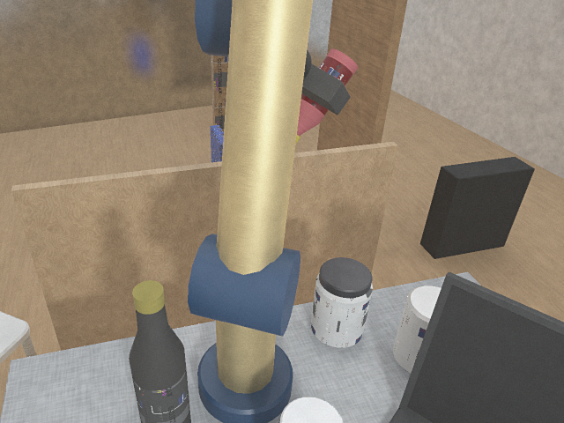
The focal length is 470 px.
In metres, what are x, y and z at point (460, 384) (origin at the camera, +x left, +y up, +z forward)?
(-0.202, -0.197, 0.549)

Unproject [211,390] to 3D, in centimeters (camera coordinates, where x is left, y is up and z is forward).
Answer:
(8.9, -22.6, 58.6)

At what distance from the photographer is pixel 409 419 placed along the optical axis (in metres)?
0.601

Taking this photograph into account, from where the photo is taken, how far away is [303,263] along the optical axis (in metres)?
1.147

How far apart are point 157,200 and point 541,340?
0.685 meters

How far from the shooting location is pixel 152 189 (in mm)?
903

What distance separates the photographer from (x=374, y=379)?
661mm

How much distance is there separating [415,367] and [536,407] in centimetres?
12.6

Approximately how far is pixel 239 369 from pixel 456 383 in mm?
251

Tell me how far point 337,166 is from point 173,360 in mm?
638

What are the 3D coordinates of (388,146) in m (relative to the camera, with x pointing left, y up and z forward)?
(-0.229, 0.141, 1.037)

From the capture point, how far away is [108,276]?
3.217ft

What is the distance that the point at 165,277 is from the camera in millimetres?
1032

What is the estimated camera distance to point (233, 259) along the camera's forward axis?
48.6 cm

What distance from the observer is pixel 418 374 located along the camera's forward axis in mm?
580

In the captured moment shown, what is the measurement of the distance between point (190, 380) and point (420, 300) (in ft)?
1.080

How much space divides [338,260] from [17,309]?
1.801m

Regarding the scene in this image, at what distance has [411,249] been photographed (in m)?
2.478
